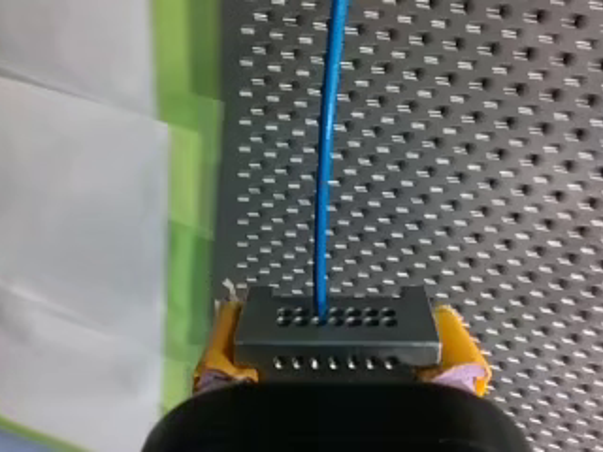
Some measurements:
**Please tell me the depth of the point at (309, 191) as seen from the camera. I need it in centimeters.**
About 40.5cm

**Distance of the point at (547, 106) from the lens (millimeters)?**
About 324mm

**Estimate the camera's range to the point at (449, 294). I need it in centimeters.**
About 40.6cm

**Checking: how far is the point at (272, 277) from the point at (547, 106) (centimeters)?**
About 23.7cm

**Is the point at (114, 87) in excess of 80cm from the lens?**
Nope

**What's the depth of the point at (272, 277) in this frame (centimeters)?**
About 45.4cm

